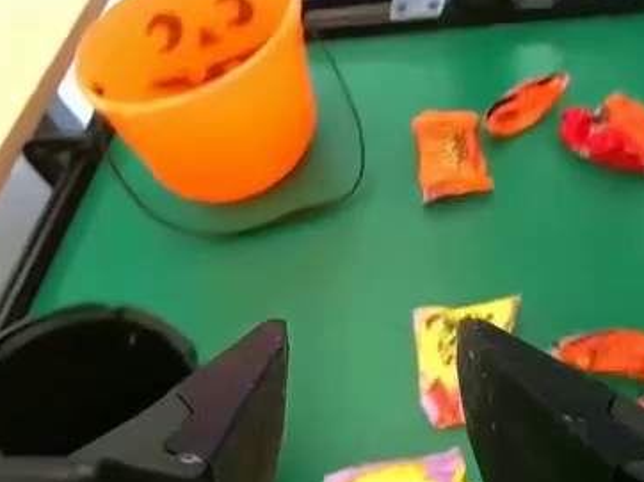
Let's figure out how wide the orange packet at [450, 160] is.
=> 4.6 centimetres
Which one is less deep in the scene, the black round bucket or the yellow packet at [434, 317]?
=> The black round bucket
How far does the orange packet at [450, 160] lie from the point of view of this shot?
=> 43.8 centimetres
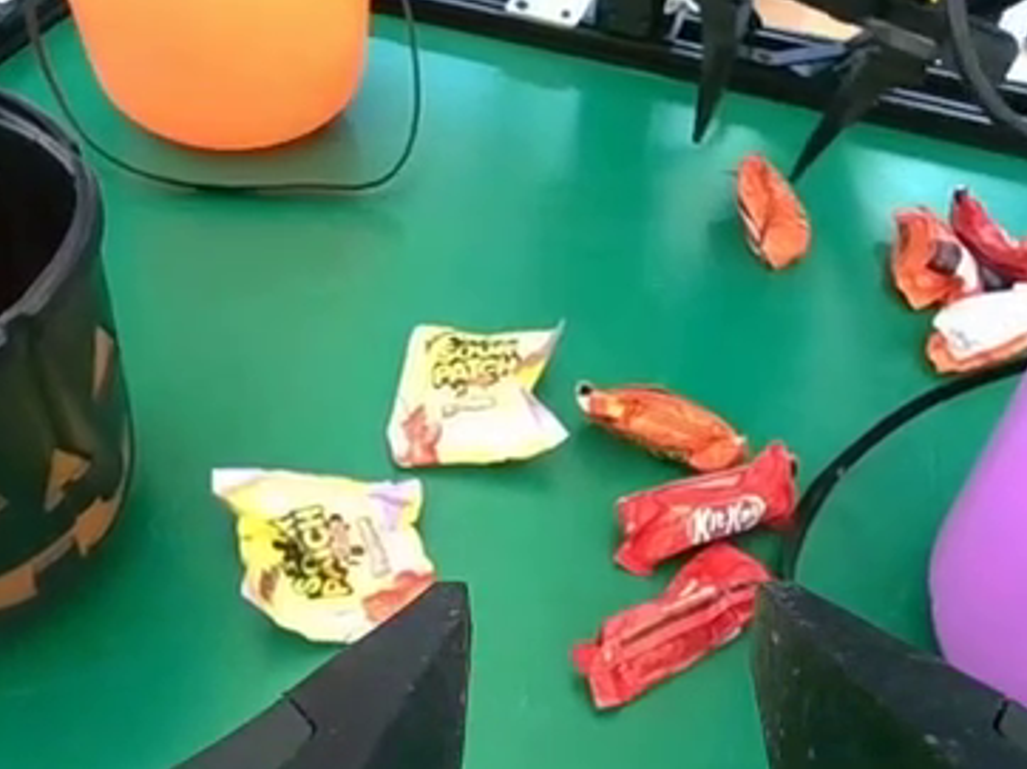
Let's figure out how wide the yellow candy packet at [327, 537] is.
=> 7.1 centimetres
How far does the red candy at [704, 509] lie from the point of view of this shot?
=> 35.7 centimetres
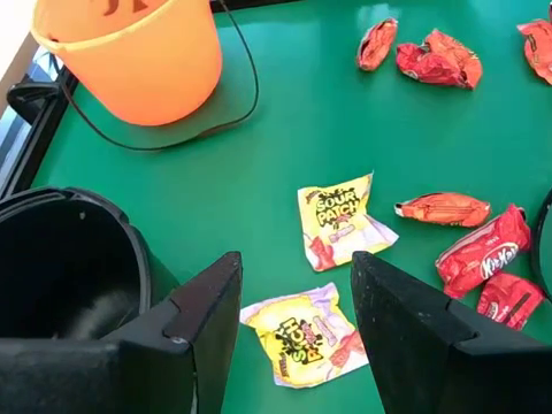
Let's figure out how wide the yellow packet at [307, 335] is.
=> 6.4 centimetres
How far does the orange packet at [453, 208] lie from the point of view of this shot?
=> 28.9 centimetres
